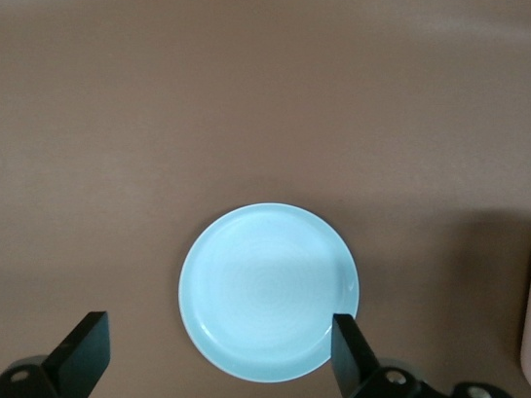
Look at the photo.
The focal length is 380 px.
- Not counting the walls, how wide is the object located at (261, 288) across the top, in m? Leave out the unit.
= 0.18
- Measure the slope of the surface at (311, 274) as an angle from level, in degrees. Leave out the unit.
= 3
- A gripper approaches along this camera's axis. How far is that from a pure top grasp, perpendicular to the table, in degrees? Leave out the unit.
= 5
